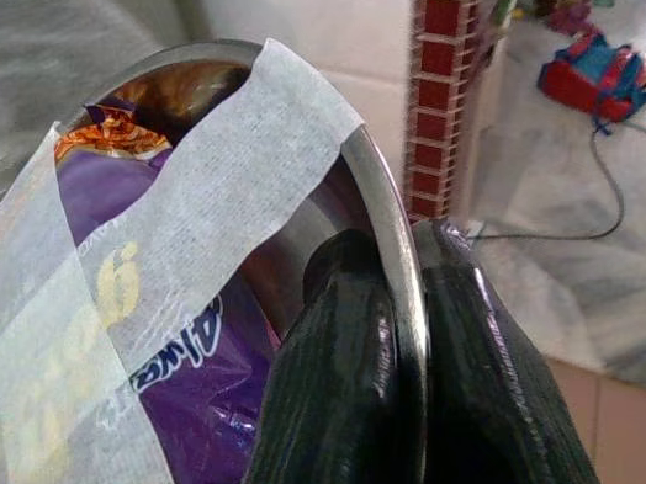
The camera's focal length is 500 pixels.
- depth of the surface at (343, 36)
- 606 millimetres
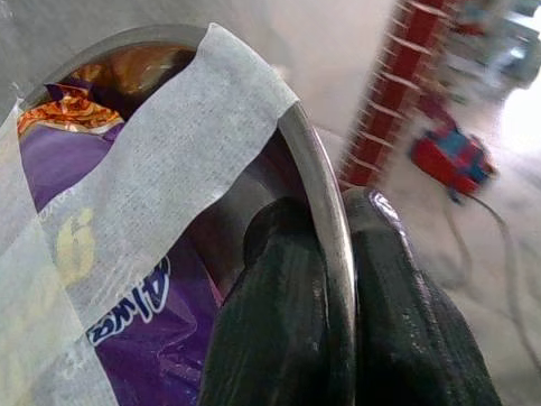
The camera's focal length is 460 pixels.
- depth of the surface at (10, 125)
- 139 millimetres
